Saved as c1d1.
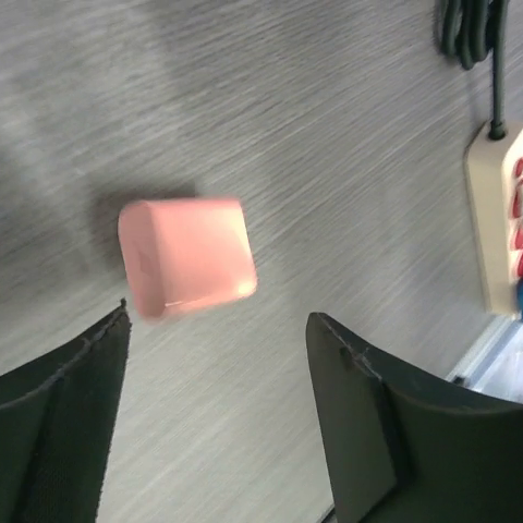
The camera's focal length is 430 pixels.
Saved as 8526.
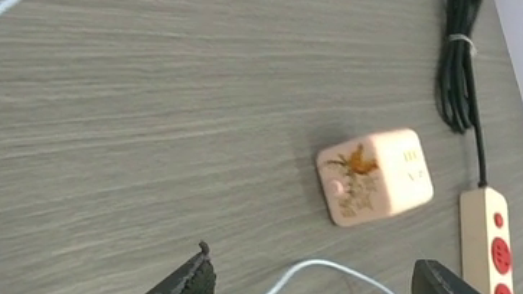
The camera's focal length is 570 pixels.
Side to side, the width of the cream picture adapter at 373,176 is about 0.077 meters.
